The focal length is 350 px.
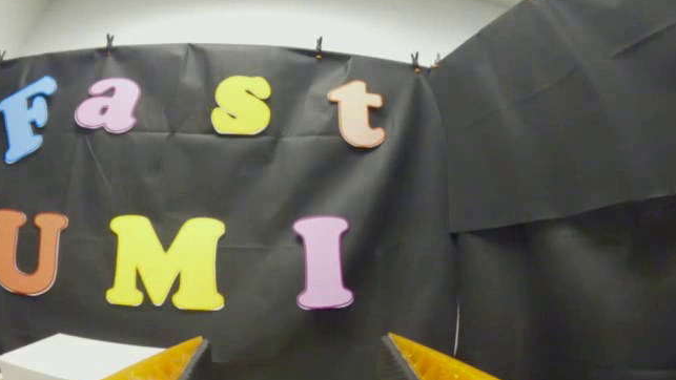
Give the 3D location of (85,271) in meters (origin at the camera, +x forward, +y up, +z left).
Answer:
(0.752, -0.265, 0.724)

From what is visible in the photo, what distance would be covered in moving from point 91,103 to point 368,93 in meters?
0.963

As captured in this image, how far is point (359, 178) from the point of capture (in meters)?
1.047

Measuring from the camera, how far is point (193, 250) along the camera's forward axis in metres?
0.879

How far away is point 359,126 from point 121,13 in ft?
4.846

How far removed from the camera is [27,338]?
0.581 metres

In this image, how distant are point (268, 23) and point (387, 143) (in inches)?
37.61

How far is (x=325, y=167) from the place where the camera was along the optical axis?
103.6cm

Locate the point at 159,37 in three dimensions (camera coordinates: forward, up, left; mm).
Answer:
(1083, 715, 679)

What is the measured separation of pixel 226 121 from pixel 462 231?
0.836 metres

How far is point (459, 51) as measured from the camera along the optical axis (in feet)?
3.563

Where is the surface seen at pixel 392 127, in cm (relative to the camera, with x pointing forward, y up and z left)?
(113.3, 24.2, -19.1)

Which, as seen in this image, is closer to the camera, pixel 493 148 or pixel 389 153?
pixel 493 148

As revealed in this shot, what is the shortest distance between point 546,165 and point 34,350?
136.2cm

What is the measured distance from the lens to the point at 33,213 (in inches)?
28.02

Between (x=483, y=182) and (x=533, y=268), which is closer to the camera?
(x=533, y=268)

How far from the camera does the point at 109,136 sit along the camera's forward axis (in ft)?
2.901

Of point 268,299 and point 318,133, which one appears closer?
point 268,299

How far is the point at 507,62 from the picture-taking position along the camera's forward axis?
2.880 feet

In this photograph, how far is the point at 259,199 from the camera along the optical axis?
96.6cm

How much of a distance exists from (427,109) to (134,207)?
1.065 meters
